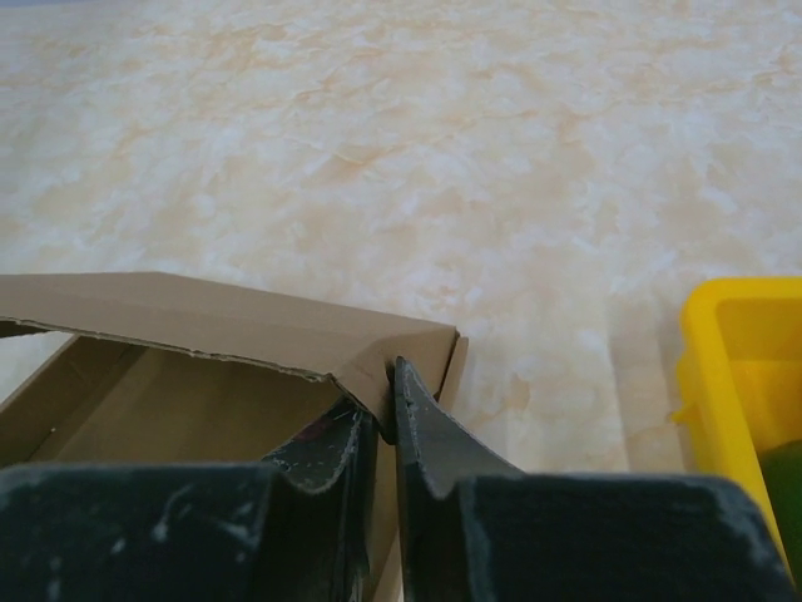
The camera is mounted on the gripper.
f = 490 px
Prompt: Scanning this image right to left, as in Arabic, would you reach the box at x=179, y=369 after or before the centre?
Response: after

Prompt: Would lifting the box at x=179, y=369 straight up in the picture leave it on the right side of the image?
Response: no

